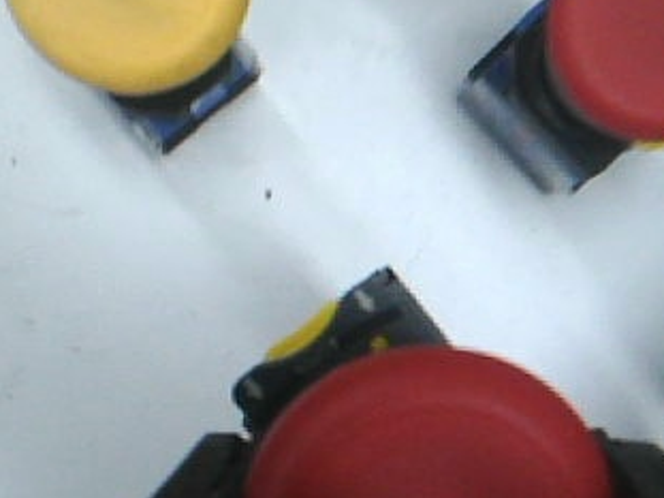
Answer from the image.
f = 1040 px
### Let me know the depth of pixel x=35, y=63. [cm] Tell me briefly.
In this image, the depth of pixel x=35, y=63 is roughly 24.0 cm.

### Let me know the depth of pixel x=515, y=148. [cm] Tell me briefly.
In this image, the depth of pixel x=515, y=148 is roughly 24.2 cm.

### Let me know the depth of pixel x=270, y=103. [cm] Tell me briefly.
In this image, the depth of pixel x=270, y=103 is roughly 24.5 cm.

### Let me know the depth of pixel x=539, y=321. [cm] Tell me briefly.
In this image, the depth of pixel x=539, y=321 is roughly 25.1 cm.

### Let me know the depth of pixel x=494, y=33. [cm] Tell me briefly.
In this image, the depth of pixel x=494, y=33 is roughly 25.0 cm.

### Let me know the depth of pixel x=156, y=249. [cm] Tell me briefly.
In this image, the depth of pixel x=156, y=249 is roughly 24.2 cm.

